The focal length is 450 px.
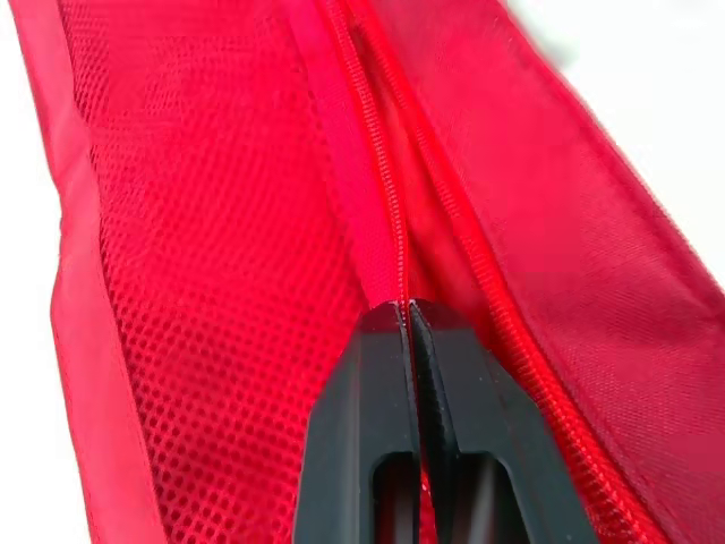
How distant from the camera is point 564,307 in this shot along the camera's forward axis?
0.318ft

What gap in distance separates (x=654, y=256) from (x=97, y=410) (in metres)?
0.142

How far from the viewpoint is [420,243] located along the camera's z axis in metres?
0.106

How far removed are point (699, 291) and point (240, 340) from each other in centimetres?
10.5

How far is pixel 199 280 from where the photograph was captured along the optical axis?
0.382 feet

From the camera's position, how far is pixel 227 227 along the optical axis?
0.392ft

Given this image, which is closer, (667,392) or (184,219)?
(667,392)

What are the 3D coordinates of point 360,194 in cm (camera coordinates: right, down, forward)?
(-0.1, -2.0, 11.0)

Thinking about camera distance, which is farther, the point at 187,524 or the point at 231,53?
the point at 231,53

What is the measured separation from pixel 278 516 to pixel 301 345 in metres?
0.037

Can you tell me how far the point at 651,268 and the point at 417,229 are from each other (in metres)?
0.053

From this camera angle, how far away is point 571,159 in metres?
0.108

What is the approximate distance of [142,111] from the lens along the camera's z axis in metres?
0.141

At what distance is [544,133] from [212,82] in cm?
9.8

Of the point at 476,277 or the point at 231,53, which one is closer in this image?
the point at 476,277

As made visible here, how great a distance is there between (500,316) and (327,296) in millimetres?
40

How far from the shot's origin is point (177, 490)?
0.098 meters

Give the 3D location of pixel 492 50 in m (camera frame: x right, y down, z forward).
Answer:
(0.035, -0.062, 0.120)

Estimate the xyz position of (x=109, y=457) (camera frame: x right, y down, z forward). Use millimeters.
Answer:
(-65, 46, 111)

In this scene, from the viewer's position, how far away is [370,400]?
64 mm

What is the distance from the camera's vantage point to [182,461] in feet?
0.329
